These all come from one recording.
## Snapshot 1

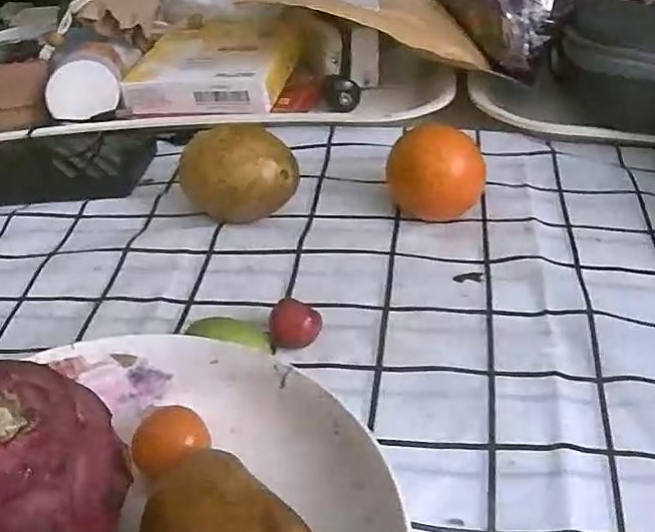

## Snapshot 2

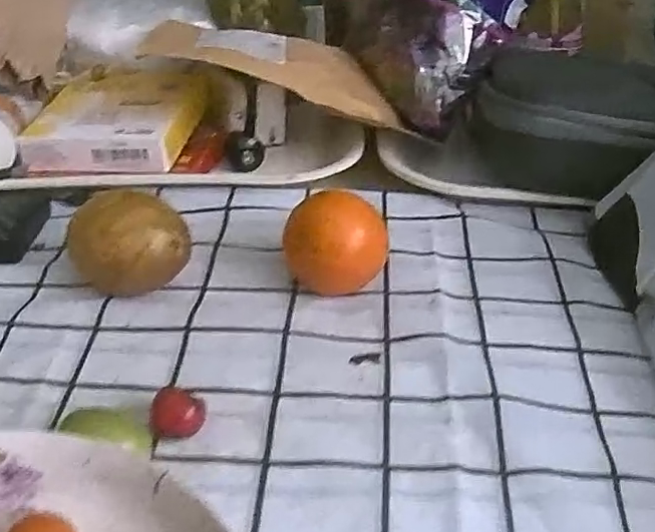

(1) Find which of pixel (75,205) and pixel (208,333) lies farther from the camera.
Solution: Pixel (75,205)
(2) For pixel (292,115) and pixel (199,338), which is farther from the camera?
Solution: Pixel (292,115)
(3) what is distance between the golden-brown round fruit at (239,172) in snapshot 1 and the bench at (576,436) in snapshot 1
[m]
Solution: About 0.210 metres
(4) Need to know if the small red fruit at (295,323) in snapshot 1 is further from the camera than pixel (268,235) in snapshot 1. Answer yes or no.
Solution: No
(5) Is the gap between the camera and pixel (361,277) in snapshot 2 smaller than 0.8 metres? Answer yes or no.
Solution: Yes
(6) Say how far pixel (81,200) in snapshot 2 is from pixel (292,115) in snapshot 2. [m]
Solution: About 0.168 metres
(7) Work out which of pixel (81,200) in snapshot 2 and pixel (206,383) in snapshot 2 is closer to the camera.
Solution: Pixel (206,383) in snapshot 2
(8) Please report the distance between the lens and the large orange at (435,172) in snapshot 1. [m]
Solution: About 0.377 metres
